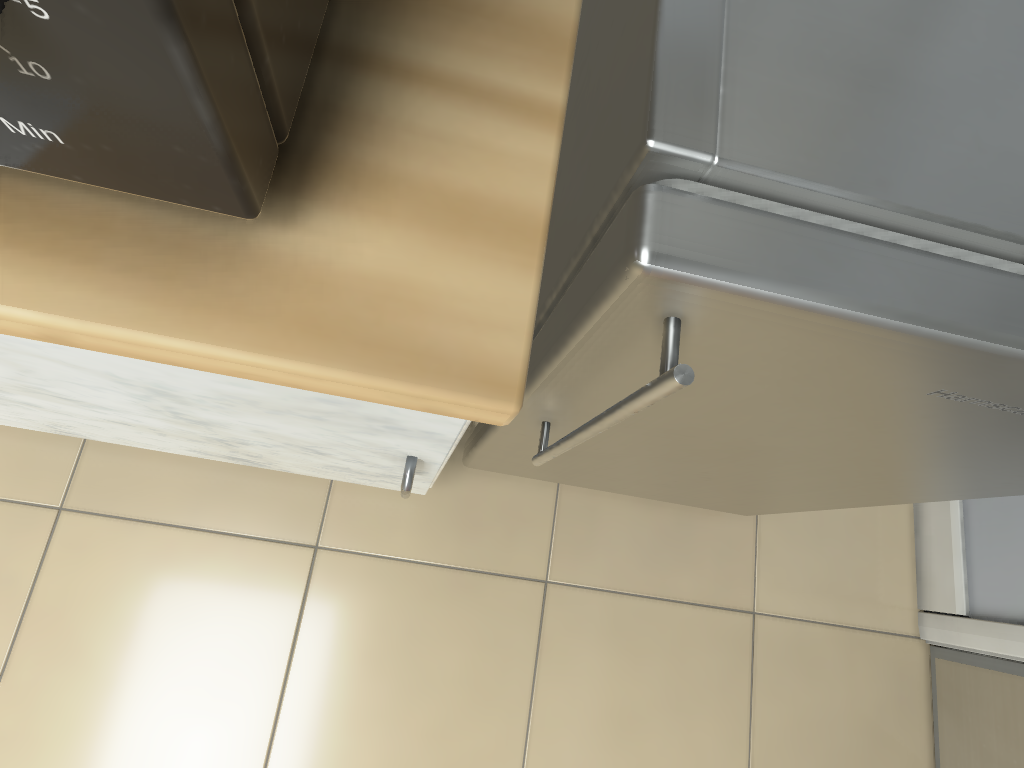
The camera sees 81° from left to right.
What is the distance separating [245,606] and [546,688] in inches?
20.41

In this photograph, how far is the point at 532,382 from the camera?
1.646 feet

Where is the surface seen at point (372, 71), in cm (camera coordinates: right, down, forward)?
(-5.6, -12.6, 24.1)

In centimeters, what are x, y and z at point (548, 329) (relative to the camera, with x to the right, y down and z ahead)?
(2.8, -4.2, 45.5)

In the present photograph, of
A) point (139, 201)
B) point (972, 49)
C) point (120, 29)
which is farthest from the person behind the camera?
point (972, 49)

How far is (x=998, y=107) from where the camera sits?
346mm

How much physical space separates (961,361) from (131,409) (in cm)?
61.7

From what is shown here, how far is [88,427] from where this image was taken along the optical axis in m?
0.720

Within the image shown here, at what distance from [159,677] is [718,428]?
3.024ft

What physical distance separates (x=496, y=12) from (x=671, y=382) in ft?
0.623

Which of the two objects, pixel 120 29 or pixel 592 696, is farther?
pixel 592 696

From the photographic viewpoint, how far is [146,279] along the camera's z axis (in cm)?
20.4

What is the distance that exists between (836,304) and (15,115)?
32.8 cm

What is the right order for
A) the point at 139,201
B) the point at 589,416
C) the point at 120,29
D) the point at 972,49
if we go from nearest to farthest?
1. the point at 120,29
2. the point at 139,201
3. the point at 972,49
4. the point at 589,416

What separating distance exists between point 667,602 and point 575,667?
0.674ft

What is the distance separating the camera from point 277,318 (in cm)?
20.9

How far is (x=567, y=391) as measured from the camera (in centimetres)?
50.0

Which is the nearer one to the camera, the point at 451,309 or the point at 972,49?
the point at 451,309

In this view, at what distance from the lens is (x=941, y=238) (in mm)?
332

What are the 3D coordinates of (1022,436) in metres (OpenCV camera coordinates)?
(0.374, 0.038, 0.437)

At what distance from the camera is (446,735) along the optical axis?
3.191 ft

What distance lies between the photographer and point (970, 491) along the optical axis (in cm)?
63.6

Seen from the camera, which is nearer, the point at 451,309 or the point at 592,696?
the point at 451,309
